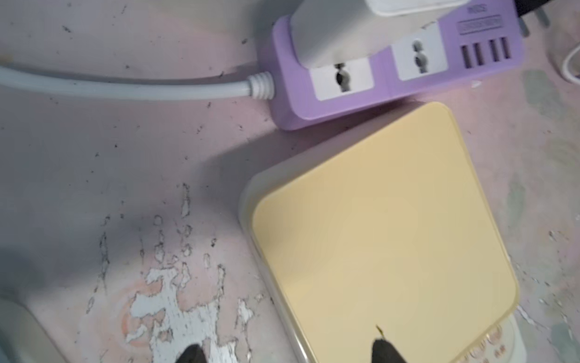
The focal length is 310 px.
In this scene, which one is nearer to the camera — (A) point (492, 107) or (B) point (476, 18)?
(B) point (476, 18)

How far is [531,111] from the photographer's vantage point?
0.760ft

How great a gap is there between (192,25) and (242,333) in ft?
0.509

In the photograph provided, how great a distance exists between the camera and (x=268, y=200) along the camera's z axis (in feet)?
0.465

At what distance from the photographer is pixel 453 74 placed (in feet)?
0.570

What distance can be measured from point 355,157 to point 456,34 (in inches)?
3.62

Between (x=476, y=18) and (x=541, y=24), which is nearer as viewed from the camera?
(x=476, y=18)

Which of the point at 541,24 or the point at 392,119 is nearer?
the point at 392,119

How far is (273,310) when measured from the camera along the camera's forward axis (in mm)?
178

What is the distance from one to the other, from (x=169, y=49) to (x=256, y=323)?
0.143 metres

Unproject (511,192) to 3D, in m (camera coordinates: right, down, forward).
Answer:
(0.158, 0.007, 0.227)

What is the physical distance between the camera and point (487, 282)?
18.2cm

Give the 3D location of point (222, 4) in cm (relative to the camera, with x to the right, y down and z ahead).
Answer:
(-3.6, -8.9, 16.5)

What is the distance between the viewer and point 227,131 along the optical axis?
0.167m

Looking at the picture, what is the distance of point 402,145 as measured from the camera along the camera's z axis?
0.162m

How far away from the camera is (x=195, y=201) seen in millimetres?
164

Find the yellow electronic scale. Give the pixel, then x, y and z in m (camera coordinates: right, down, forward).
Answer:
[378,228], at (0.045, 0.022, 0.160)

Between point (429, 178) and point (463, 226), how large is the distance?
0.111 ft
